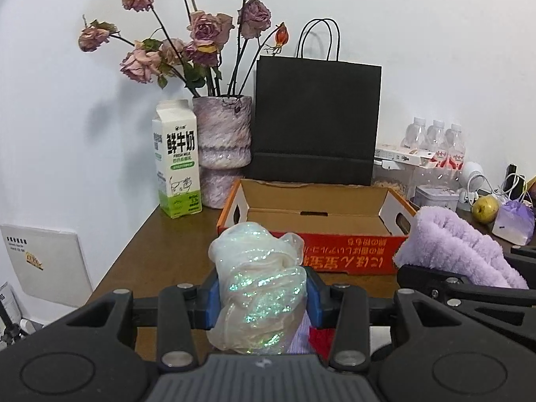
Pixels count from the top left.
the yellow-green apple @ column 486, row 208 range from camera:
57.1 centimeters
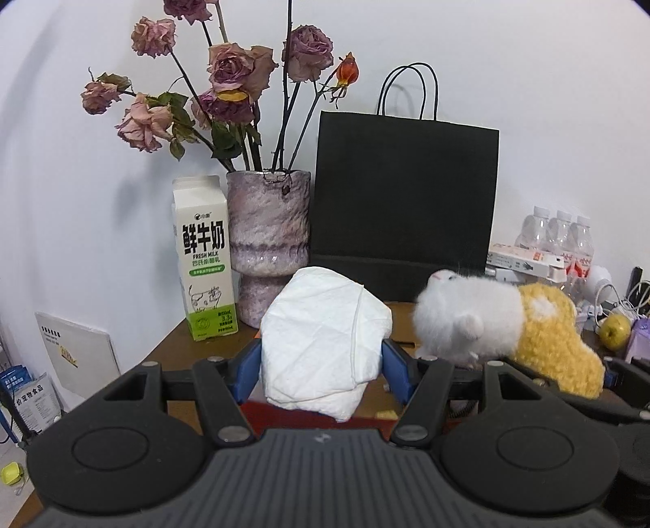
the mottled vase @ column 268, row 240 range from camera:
40.7 centimeters
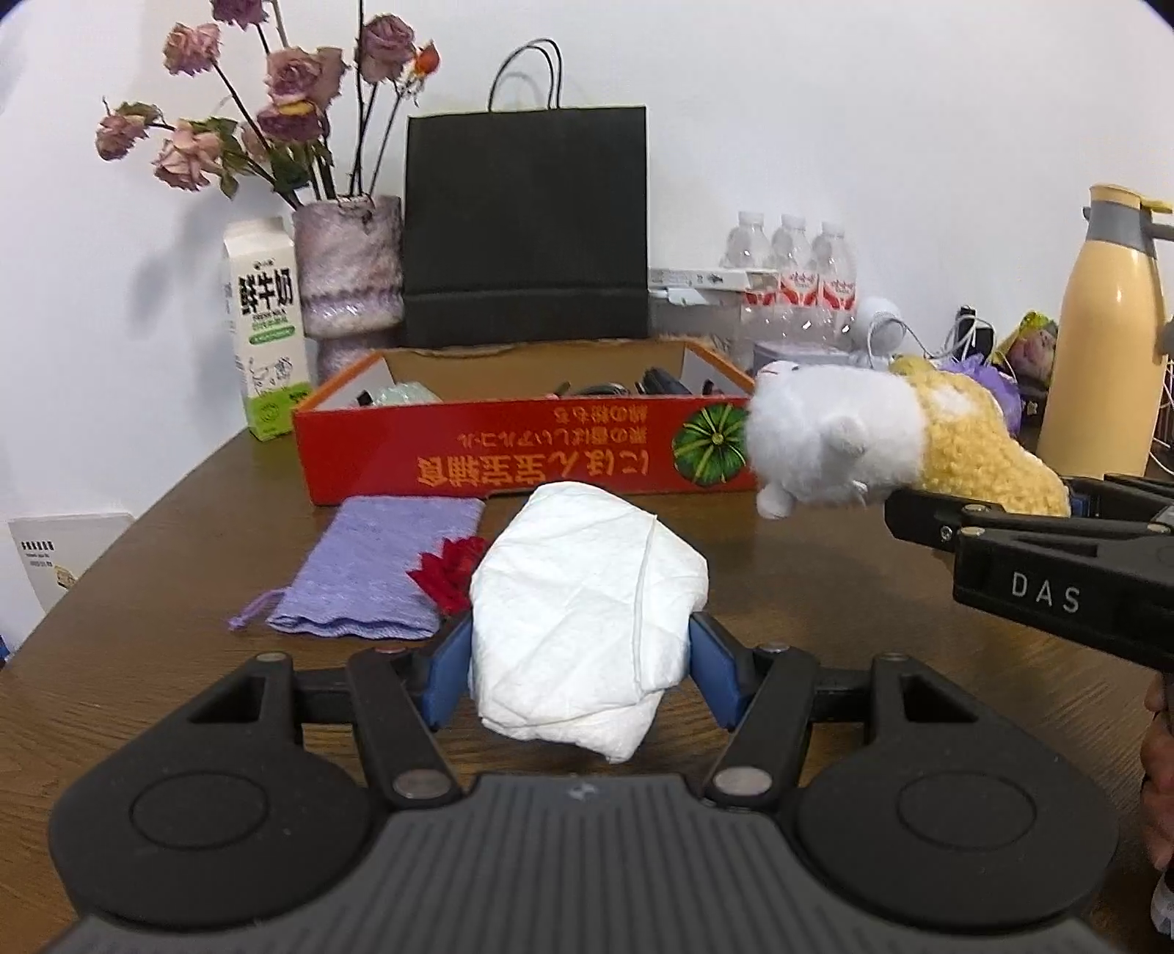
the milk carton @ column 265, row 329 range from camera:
47.6 centimeters
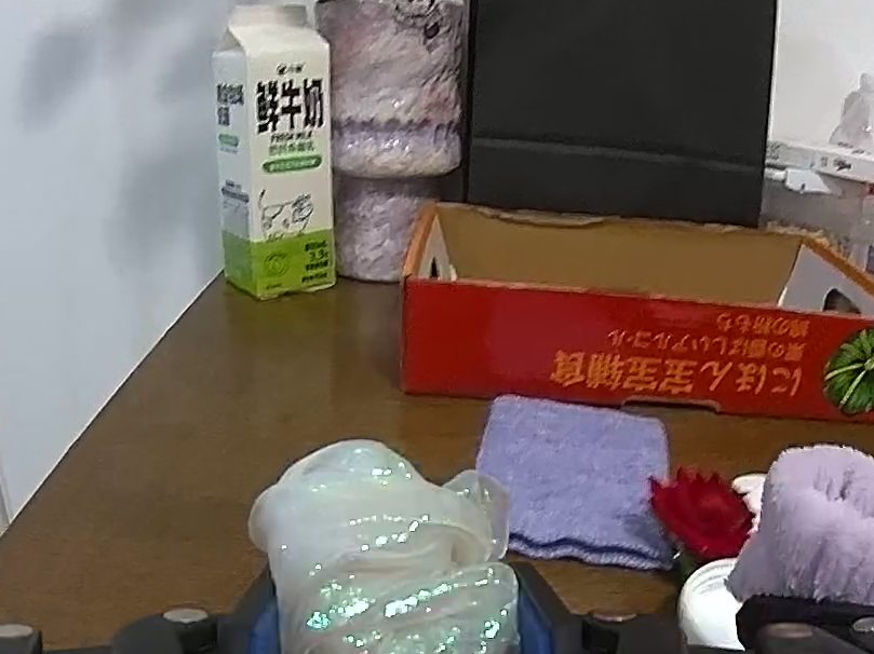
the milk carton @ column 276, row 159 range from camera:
60.7 centimeters
